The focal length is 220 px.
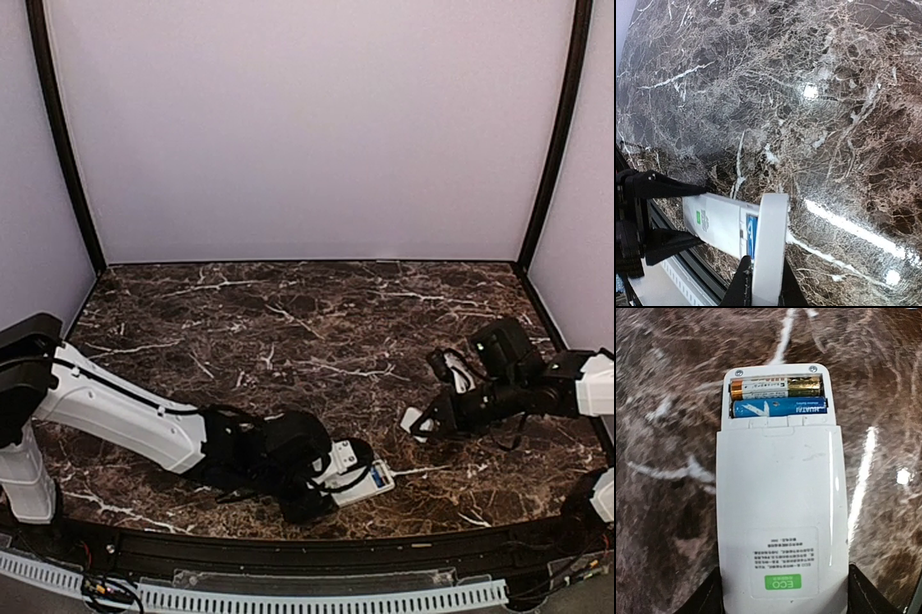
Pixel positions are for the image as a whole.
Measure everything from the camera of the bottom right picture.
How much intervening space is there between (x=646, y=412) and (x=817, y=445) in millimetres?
103

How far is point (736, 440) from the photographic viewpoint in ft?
0.307

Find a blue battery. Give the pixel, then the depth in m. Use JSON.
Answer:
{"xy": [779, 407], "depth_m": 0.096}

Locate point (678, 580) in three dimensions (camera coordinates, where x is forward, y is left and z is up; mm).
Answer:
(99, 50, -64)

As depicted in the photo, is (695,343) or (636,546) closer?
(636,546)

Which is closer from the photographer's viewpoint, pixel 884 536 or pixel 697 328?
pixel 884 536

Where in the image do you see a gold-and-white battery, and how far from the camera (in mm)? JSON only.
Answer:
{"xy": [776, 387], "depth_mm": 99}

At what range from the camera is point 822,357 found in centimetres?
11.5

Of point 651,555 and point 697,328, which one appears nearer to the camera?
point 651,555

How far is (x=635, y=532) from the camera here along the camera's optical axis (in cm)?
10.6

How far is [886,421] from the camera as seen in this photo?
0.346 ft

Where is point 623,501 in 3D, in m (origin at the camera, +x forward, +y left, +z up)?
(0.109, 0.086, -0.024)

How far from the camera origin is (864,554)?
95mm

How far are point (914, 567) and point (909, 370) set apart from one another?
11.8 cm

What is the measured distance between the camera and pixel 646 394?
12.1 centimetres

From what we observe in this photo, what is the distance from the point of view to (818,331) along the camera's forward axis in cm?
11.9

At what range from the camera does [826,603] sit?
3.01 inches

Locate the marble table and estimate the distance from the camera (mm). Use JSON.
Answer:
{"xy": [646, 436], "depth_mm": 115}

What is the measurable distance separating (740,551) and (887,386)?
11.6 cm

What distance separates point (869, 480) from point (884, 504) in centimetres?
1.5
